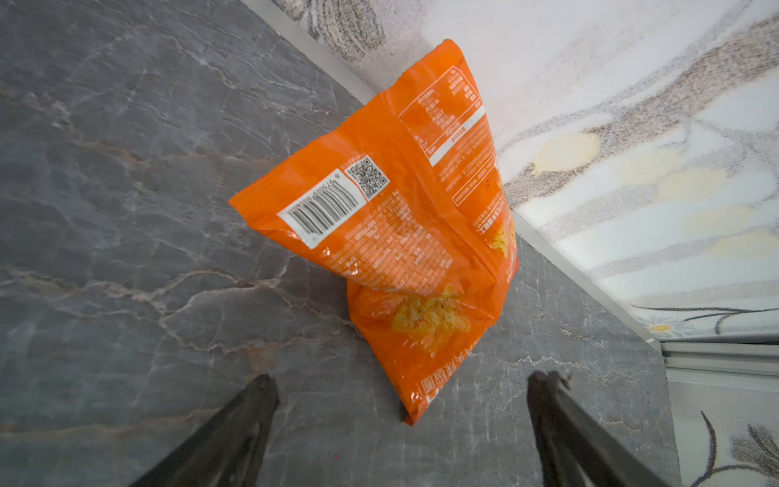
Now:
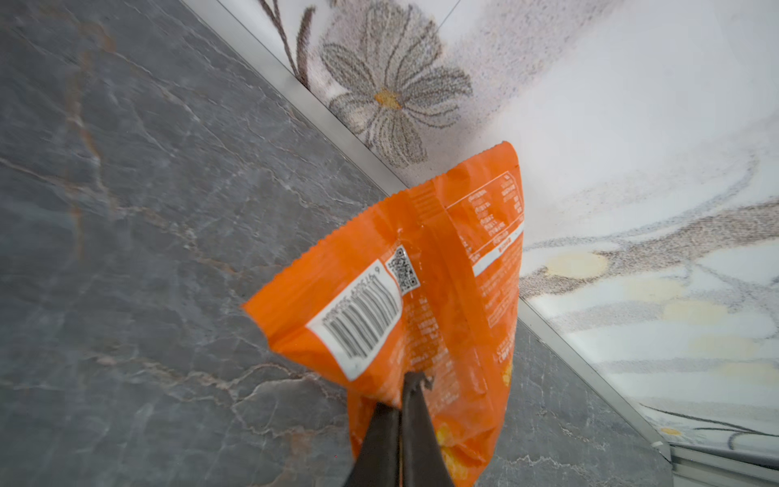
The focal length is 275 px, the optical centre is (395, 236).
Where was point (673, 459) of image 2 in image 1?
[664, 353]
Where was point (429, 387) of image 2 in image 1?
moved
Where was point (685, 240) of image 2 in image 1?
[686, 89]
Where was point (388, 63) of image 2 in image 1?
out of view
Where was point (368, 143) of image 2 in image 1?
[312, 31]
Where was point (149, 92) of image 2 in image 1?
out of view
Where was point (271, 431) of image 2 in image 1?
[220, 346]
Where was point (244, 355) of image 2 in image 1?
[168, 261]
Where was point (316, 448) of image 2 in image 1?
[283, 362]
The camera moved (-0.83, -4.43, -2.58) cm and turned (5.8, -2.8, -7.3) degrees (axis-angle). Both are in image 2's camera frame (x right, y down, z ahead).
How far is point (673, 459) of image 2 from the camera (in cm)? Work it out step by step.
In image 1: (664, 353)
Lens distortion: small, but non-square pixels can throw off triangulation
Estimated depth ≈ 38.2 cm
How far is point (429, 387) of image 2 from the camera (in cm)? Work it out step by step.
In image 1: it moved, so can't triangulate
Estimated depth ≈ 8.8 cm
